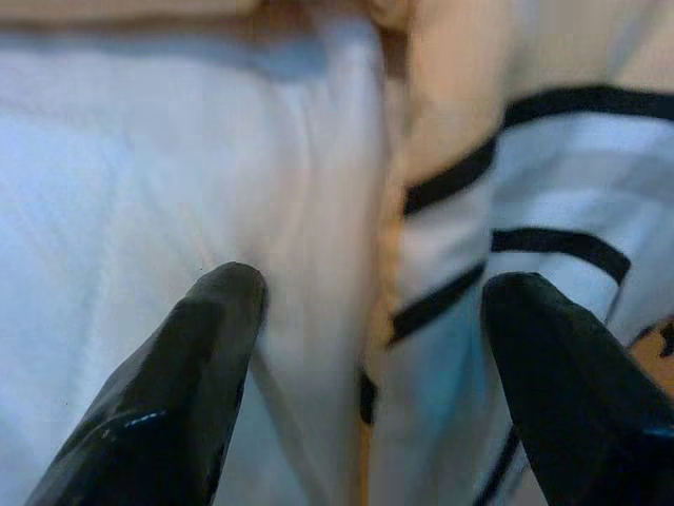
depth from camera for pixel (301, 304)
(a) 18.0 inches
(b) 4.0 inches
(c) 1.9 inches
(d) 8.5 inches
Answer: (b) 4.0 inches
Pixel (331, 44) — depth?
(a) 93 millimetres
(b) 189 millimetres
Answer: (a) 93 millimetres
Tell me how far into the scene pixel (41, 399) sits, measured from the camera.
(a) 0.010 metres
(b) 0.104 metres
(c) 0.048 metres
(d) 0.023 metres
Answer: (b) 0.104 metres
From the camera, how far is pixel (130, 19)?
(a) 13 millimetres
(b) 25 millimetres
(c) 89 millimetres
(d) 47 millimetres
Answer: (c) 89 millimetres
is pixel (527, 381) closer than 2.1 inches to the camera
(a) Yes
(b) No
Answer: (b) No
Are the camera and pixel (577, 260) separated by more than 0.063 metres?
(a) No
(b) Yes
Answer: (b) Yes
